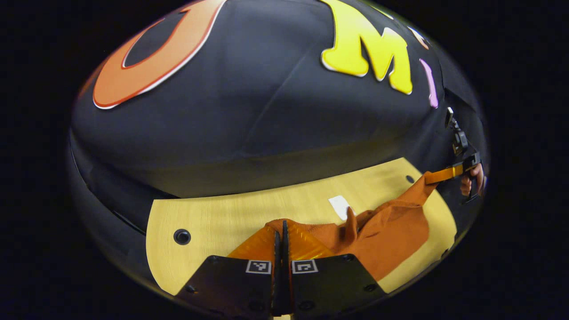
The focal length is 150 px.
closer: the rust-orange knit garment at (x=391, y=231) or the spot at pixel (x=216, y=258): the spot at pixel (x=216, y=258)
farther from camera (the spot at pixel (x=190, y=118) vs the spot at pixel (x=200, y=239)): the spot at pixel (x=200, y=239)
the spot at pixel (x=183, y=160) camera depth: 0.186 m
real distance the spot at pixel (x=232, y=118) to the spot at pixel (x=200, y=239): 0.288 m
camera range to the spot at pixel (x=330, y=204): 0.339 m
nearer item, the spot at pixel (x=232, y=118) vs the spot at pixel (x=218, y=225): the spot at pixel (x=232, y=118)
